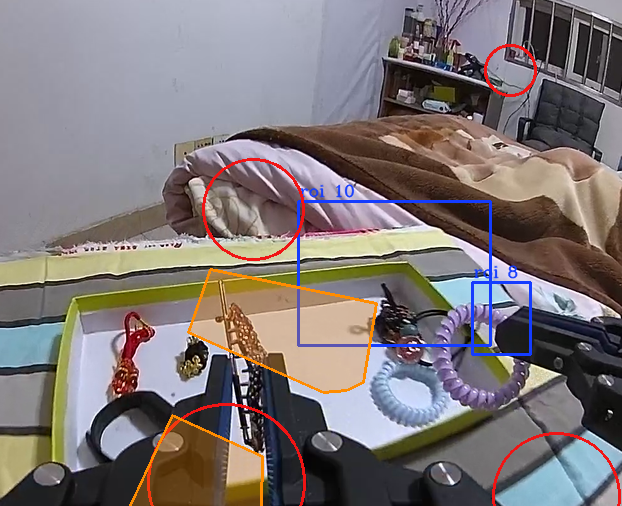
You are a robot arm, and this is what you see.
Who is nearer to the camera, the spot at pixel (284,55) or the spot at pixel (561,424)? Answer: spot at pixel (561,424)
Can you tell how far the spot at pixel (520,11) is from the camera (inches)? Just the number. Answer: 76.1
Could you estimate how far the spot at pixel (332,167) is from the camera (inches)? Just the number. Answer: 25.2
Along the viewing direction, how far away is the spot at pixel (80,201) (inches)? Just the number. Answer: 43.0
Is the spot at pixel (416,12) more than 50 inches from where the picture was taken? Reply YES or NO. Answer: YES.
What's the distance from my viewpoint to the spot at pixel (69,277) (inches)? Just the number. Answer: 11.7
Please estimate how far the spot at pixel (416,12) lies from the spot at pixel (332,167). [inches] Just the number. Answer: 89.7
